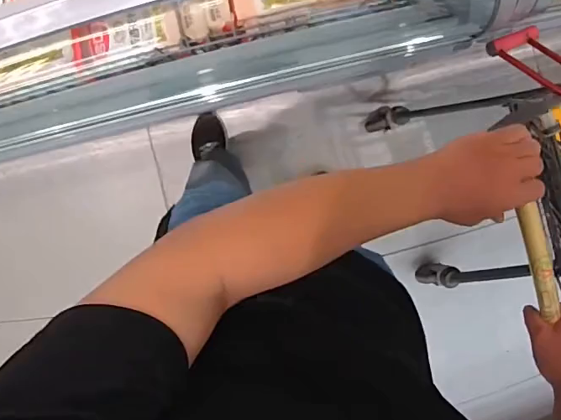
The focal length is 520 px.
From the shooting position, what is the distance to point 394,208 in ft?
1.385

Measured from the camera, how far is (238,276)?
35.9 centimetres

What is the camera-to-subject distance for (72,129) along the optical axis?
1010mm

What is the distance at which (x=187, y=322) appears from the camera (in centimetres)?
29.9

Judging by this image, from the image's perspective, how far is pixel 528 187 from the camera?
1.609 feet

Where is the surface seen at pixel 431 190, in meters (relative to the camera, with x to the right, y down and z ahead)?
(0.132, -0.014, 0.438)

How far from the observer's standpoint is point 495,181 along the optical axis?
46.8 centimetres

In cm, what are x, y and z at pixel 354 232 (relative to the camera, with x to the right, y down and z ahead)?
(5.9, 1.9, 40.9)

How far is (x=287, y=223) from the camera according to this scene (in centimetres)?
37.6

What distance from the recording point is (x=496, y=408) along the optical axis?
1.622m

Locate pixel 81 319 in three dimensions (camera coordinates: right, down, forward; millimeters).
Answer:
(-115, 68, 284)

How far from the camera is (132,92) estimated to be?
913 mm
